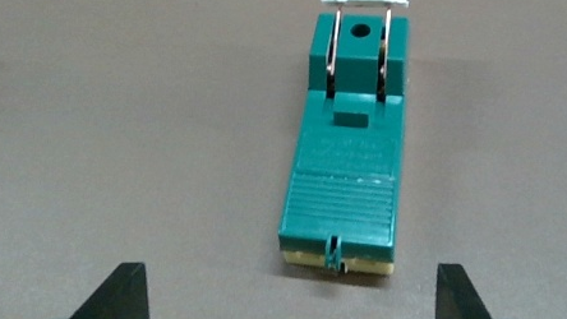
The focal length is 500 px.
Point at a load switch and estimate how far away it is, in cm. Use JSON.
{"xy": [346, 170], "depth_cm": 19.4}
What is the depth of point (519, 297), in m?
0.188
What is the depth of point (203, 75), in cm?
27.0
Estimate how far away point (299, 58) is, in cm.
27.3
